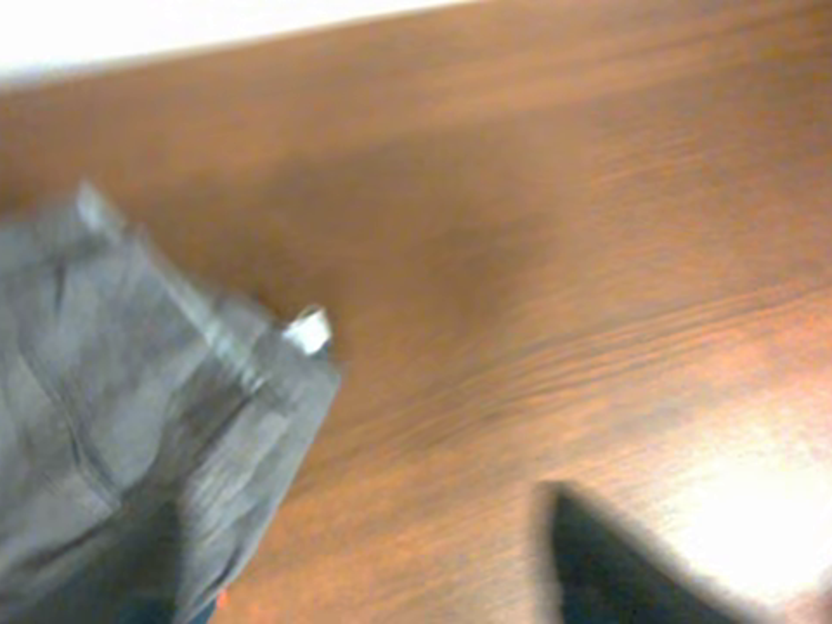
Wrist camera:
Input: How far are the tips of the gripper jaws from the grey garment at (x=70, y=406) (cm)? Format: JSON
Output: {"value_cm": 29.6}
